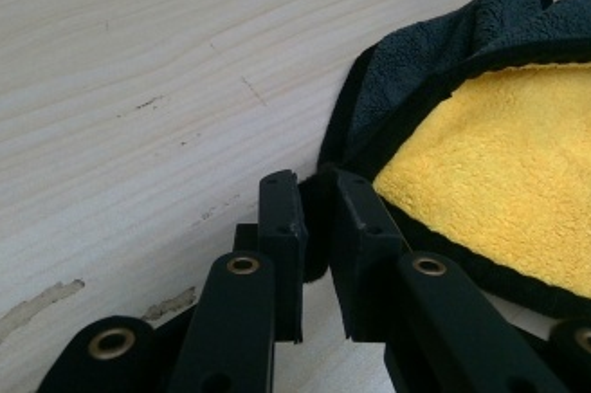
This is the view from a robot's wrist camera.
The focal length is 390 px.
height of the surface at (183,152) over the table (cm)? 0.0 centimeters
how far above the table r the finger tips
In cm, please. 3.9 centimeters
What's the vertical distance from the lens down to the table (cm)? 14.0 centimeters
